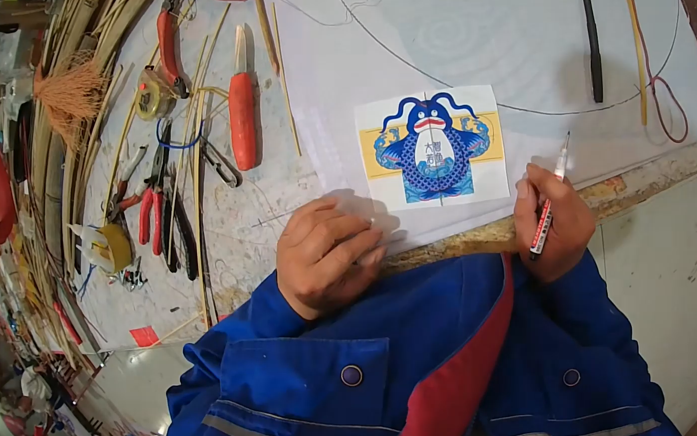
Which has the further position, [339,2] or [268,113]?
[268,113]

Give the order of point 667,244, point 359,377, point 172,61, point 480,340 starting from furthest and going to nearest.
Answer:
point 667,244
point 172,61
point 359,377
point 480,340

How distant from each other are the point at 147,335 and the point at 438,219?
614mm

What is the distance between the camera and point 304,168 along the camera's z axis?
1.121ft

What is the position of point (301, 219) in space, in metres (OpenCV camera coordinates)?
(-0.045, 0.001, 0.298)

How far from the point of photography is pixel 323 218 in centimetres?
28.7

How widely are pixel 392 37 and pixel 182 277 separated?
0.45 m

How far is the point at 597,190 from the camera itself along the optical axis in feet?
0.91

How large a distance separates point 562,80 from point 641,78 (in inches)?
4.97

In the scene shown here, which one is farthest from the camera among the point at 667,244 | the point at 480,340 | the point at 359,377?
the point at 667,244

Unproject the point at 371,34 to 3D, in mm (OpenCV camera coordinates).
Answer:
(16, -190, 284)

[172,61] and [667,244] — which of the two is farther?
[667,244]

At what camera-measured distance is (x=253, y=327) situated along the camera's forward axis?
0.32m

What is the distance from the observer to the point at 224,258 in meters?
0.41

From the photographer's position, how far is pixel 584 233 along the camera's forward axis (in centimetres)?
23.0

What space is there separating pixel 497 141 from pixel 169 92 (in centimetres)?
40.7

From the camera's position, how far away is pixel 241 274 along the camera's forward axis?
0.41 meters

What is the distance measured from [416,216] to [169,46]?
0.39 m

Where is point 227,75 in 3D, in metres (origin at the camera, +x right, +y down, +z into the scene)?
(-0.153, -0.167, 0.327)

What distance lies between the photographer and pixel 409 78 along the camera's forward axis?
0.948ft

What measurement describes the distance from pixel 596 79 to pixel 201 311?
2.047 feet

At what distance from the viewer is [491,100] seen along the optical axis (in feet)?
0.91

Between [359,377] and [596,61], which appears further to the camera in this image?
[596,61]
